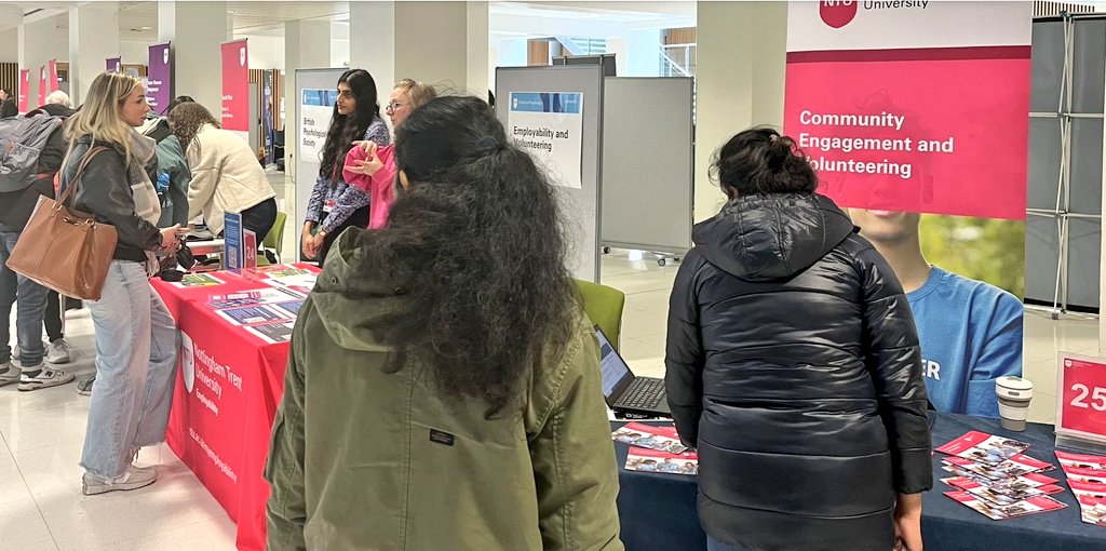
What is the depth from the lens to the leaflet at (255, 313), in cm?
352.9
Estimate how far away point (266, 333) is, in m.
3.264
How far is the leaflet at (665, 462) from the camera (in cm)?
245.3
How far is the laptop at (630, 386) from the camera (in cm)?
303.1
